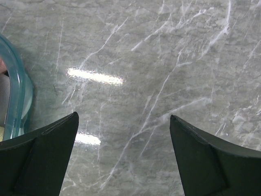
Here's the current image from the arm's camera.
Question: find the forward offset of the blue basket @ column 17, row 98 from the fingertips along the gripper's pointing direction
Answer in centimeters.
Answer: 3.6 cm.

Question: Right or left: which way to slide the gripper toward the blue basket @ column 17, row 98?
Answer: Left.

